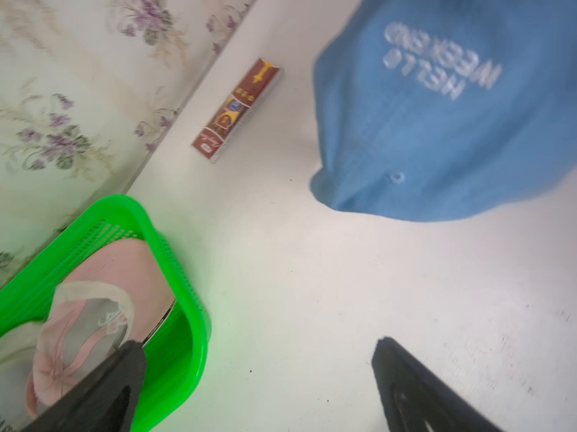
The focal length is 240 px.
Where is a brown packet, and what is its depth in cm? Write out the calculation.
Pixel: (258, 83)
Edges: (202, 153), (272, 64)
Apparent size = sqrt((272 - 202)**2 + (153 - 64)**2) = 113 px
True size ~ 18.5 cm
Depth = focal length * true size / apparent size = 240 * 18.5 / 113 = 39.3 cm
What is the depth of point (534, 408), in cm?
24.9
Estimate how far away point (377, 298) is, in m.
0.31
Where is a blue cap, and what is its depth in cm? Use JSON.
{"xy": [462, 93], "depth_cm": 9.3}
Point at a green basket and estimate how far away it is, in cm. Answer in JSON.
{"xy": [113, 219], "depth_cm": 36.1}
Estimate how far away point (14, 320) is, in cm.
38.4
